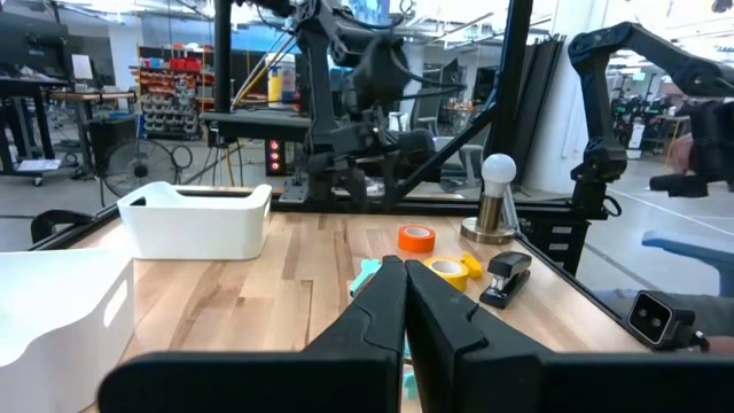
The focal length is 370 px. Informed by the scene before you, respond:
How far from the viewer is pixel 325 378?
0.035 metres

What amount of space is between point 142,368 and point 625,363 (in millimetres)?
45

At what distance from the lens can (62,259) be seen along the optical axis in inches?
13.33

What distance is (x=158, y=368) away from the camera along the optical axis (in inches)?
1.37

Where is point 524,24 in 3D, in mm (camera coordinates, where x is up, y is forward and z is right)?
(323, 642, 270)

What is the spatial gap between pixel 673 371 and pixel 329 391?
1.27 inches

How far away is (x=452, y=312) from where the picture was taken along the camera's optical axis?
7.2 centimetres

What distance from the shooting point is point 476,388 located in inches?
2.01

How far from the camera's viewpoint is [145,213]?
40.6 centimetres

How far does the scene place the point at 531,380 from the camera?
3.7 cm

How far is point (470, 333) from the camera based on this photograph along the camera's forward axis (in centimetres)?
6.4

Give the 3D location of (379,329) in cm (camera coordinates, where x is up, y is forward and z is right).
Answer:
(-2.1, 6.5, 0.2)

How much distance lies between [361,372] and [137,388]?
22mm

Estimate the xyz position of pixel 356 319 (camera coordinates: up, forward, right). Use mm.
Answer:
(-20, 69, -3)

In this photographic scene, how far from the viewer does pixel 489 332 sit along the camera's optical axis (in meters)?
0.064

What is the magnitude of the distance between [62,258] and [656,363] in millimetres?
436
